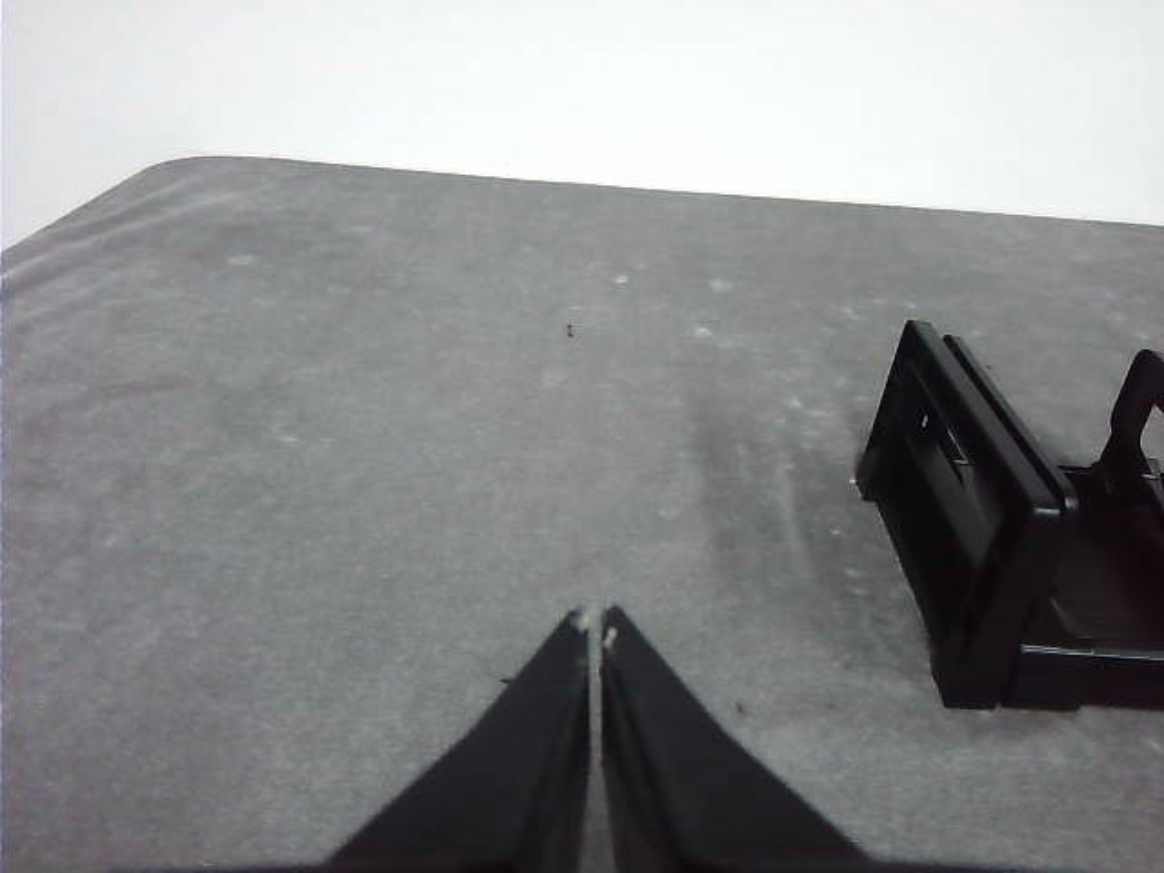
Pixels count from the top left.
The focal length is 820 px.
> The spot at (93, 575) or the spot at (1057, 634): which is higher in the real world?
spot at (1057, 634)
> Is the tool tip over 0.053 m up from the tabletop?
yes
